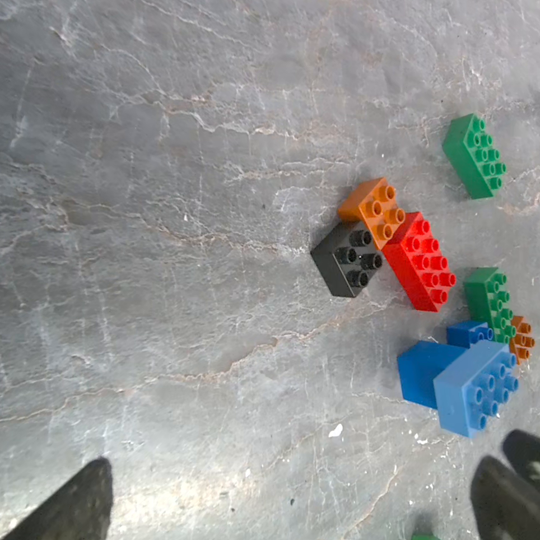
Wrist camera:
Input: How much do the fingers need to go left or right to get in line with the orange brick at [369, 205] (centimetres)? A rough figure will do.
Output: right: 5 centimetres
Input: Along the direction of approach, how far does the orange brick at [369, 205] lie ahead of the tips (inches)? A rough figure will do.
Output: approx. 6 inches
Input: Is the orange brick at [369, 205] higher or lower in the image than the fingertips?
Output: higher
